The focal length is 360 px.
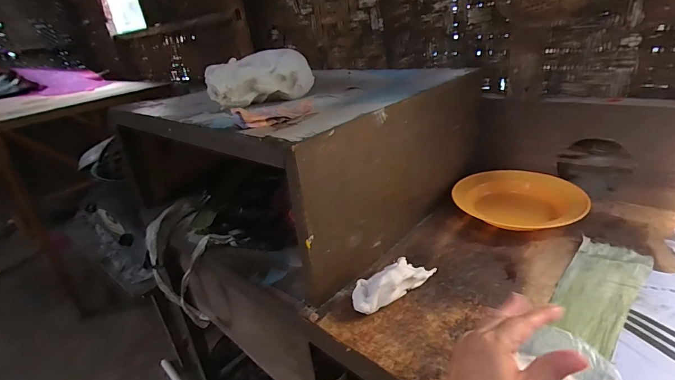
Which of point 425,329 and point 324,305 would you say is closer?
point 425,329

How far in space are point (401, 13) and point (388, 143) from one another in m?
0.631

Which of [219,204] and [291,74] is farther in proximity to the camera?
[219,204]

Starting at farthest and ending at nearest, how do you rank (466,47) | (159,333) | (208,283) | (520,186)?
(159,333)
(466,47)
(208,283)
(520,186)

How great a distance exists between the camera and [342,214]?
0.491 m

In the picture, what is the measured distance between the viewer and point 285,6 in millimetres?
1238

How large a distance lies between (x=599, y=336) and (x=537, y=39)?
557mm

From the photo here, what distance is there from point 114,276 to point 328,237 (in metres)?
0.990

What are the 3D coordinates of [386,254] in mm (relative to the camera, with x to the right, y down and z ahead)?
(81, 106, 596)

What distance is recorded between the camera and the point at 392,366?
407 mm

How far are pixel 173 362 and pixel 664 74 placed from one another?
5.414 ft

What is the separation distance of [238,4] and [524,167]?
1070 millimetres

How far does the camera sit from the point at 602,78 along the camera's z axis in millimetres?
784

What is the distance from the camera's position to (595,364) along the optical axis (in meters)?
0.373

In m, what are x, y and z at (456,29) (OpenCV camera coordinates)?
(0.303, -0.409, 0.925)

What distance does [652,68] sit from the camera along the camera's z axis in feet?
2.367

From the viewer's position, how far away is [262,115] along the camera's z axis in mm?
497

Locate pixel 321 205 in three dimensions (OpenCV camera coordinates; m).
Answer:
(-0.020, 0.019, 0.453)

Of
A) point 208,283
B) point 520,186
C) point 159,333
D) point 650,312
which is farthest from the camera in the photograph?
point 159,333

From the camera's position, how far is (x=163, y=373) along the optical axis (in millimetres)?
1340

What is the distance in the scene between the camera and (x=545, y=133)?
72.2cm

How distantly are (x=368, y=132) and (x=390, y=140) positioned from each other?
2.43 inches

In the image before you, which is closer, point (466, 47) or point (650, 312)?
point (650, 312)
